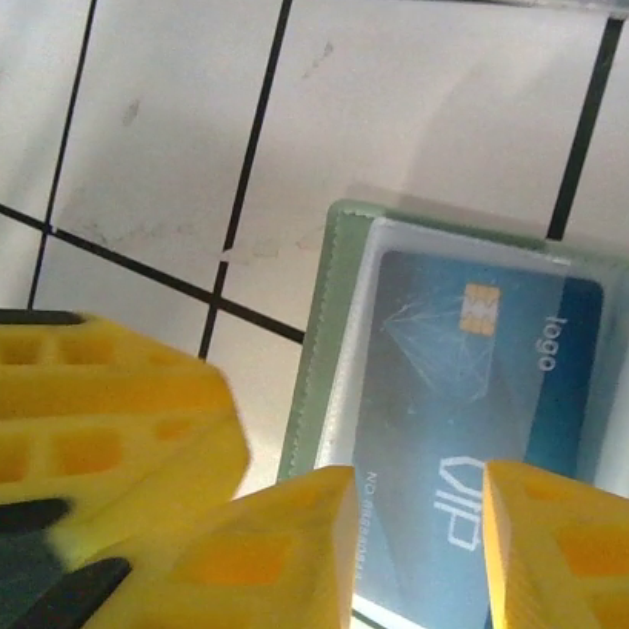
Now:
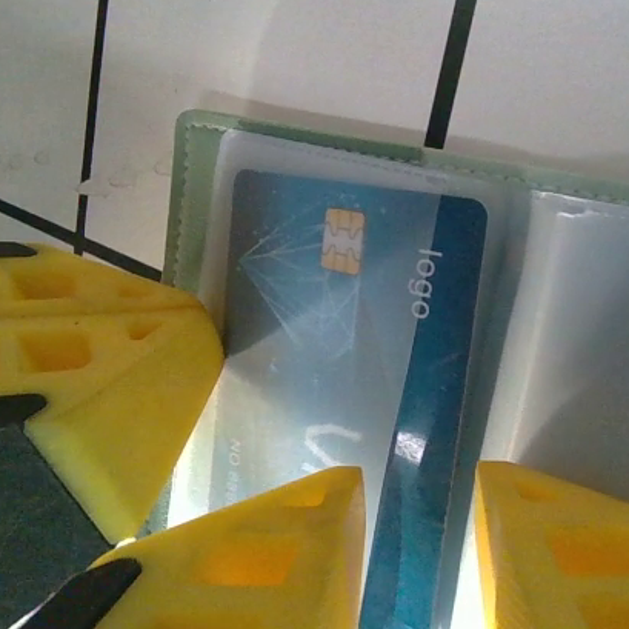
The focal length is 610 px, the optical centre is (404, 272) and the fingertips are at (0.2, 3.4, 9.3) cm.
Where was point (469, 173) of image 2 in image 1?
[585, 260]
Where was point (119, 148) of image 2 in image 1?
[264, 225]
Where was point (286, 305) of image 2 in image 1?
[426, 359]
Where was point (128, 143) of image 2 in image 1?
[273, 222]
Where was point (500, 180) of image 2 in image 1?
[611, 267]
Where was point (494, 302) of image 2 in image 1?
[608, 360]
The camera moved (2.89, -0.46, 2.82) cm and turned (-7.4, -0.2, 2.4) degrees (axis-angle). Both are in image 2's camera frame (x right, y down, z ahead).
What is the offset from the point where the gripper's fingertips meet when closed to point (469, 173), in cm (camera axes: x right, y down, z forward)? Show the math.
In image 1: (585, 260)
Lens distortion: small
With the camera's turn undone = (585, 260) rotated by (7.4, 0.2, -2.4) degrees = (587, 173)
Parallax in x = 587 − 469 = 118 px
Pixels from centre = 587 − 404 = 183 px
Depth = (focal length × move right − pixels from centre × move ahead) / parallax = (610 × 2.89 − 183 × 2.82) / 118 = (1762.9 − 516.06) / 118 = 1246.84 / 118 = 10.6 cm
Right of the camera = (x − centre x) × depth / focal length = (469 − 404) × 10.6 / 610 = 1.1 cm
Down from the camera = (y − centre y) × depth / focal length = (173 − 272) × 10.6 / 610 = -1.7 cm
Offset = (right, down, depth) − fingertips = (1.1, -1.7, 10.6) − (0.2, 3.4, 9.3) = (0.9, -5.1, 1.3) cm
If I closed now, would that point be between the fingertips? no
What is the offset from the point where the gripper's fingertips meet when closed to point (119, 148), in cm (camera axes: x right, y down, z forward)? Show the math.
In image 1: (264, 225)
Lens distortion: small
With the camera's turn undone = (264, 225) rotated by (7.4, 0.2, -2.4) degrees = (260, 151)
Parallax in x = 260 − 119 = 141 px
Pixels from centre = 260 − 404 = -144 px
Depth = (focal length × move right − pixels from centre × move ahead) / parallax = (610 × 2.89 − (-144) × 2.82) / 141 = (1762.9 − (-406.08)) / 141 = 2168.98 / 141 = 15.4 cm
Right of the camera = (x − centre x) × depth / focal length = (119 − 404) × 15.4 / 610 = -7.2 cm
Down from the camera = (y − centre y) × depth / focal length = (148 − 272) × 15.4 / 610 = -3.1 cm
Offset = (right, down, depth) − fingertips = (-7.2, -3.1, 15.4) − (0.2, 3.4, 9.3) = (-7.4, -6.5, 6.1) cm
If I closed now, would that point be between the fingertips? no
